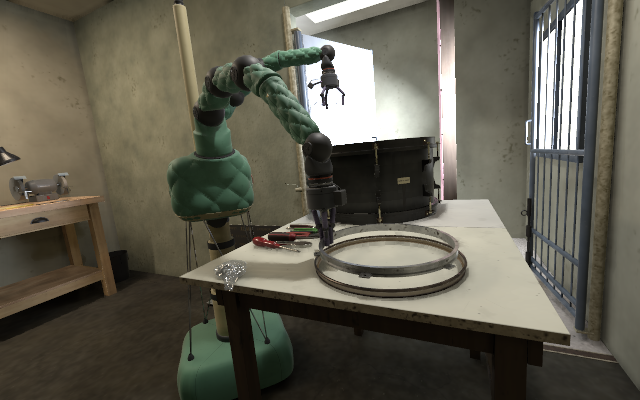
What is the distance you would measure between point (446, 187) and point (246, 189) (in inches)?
69.13

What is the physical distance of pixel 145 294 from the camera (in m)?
2.47

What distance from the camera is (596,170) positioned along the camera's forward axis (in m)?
1.47

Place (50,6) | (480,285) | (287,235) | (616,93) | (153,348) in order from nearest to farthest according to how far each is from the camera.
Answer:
1. (480,285)
2. (287,235)
3. (616,93)
4. (153,348)
5. (50,6)

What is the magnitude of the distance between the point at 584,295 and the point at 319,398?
140.4cm

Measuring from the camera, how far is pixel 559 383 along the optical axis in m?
1.22

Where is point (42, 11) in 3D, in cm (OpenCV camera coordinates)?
(-249.5, -169.5, 255.2)

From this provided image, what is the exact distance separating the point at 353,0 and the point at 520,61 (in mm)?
1731

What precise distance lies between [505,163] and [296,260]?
9.833 ft

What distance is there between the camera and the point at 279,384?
1.35m

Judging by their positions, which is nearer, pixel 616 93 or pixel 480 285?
pixel 480 285

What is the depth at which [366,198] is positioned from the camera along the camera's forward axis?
1.06 meters

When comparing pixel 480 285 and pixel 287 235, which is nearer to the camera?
pixel 480 285

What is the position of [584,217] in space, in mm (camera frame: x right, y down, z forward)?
(1284, 85, 1378)

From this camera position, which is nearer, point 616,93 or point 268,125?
point 616,93

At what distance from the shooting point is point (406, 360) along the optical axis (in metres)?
1.43

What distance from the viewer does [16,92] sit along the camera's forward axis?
2.40 m

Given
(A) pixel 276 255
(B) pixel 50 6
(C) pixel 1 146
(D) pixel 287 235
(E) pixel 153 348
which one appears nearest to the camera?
(A) pixel 276 255

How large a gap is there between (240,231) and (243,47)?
4.508 feet

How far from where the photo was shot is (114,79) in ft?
8.73

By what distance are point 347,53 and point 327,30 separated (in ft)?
5.53

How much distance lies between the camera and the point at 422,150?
1.07 meters

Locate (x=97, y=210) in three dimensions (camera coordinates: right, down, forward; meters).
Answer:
(-1.902, 0.090, 2.426)
